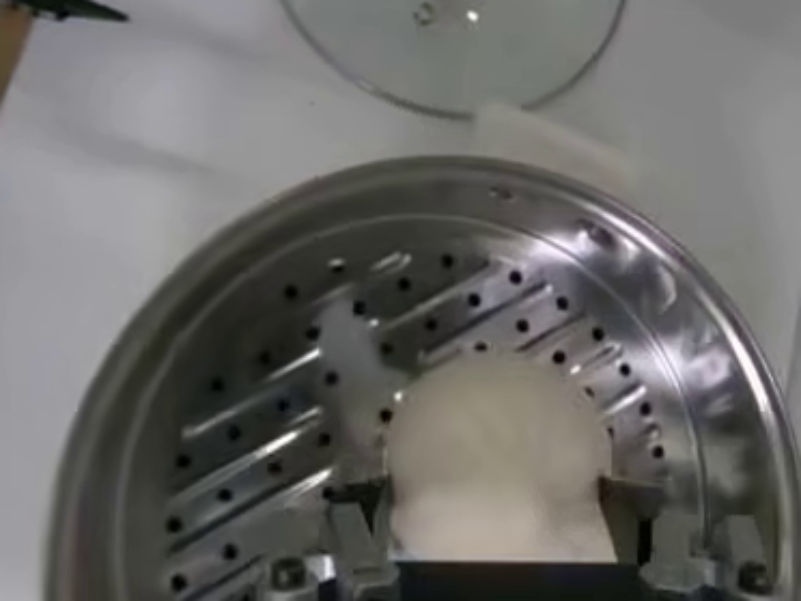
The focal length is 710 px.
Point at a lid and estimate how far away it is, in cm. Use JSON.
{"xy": [464, 18], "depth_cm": 53.5}
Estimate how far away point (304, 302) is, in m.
0.336
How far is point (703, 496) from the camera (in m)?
0.357
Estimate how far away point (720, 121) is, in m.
0.582
